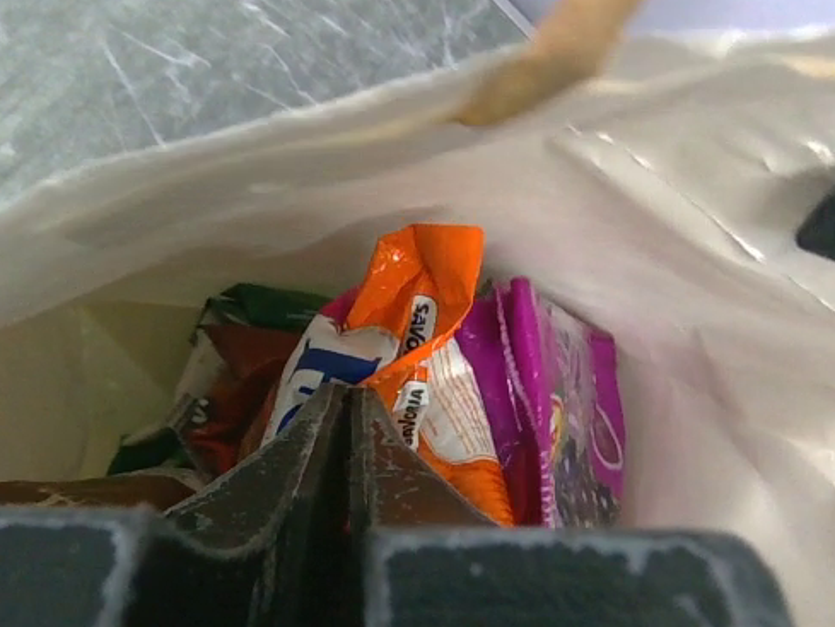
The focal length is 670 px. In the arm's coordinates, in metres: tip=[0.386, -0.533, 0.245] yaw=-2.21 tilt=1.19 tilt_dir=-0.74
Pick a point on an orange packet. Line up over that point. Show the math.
Orange packet: pixel (422, 299)
Going straight down, the gripper lands at: (285, 481)
Error right in the picture ≈ 0.011 m
Error up in the picture ≈ 0.027 m
Picture right, in the arm's axes = (cos(yaw), sin(yaw)) = (cos(-2.21), sin(-2.21)) = (-0.597, -0.803)
Picture up, in the arm's axes = (-sin(yaw), cos(yaw)) = (0.803, -0.597)
Move = error right × picture right + error up × picture up = 0.011 × (-0.597, -0.803) + 0.027 × (0.803, -0.597) = (0.015, -0.025) m
Goal = tip + move = (0.386, -0.533) + (0.015, -0.025) = (0.401, -0.558) m
Length of the move = √(0.015² + (-0.025)²) = 0.029 m
Lined up before moving (within 0.02 m)? 0.029 ≥ 0.02, so no
